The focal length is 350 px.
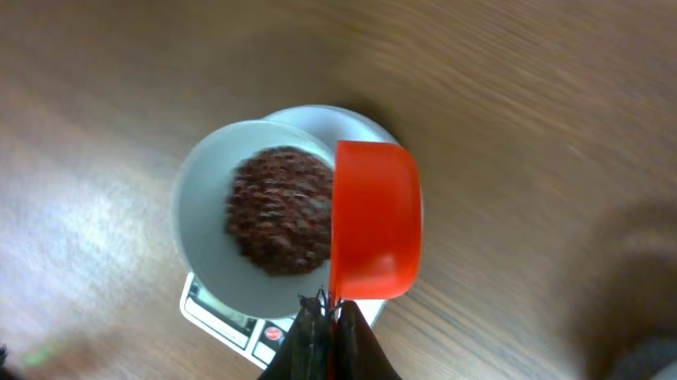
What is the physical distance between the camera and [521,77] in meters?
0.245

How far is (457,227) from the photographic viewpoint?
26.4 cm

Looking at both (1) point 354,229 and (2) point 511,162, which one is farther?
(2) point 511,162

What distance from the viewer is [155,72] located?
319 mm

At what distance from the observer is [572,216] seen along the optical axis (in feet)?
0.801

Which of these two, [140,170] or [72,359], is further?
[72,359]

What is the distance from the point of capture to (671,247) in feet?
0.758

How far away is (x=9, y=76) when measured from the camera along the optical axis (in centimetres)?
36.5

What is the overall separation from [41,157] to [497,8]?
446 millimetres

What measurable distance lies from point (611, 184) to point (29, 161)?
0.526 meters

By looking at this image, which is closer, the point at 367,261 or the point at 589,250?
the point at 367,261

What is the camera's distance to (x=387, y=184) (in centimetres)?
11.2

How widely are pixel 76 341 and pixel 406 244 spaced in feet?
1.378

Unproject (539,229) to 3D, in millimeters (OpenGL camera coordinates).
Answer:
(142, -28, -250)

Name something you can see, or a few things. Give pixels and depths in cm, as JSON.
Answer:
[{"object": "orange-red scoop", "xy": [374, 220], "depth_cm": 10.8}, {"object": "bowl", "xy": [203, 215], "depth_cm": 24.3}]

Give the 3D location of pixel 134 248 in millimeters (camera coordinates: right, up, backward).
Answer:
(-198, -57, -340)

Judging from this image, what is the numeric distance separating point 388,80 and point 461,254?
142mm

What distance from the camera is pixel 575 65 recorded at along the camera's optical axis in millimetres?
237
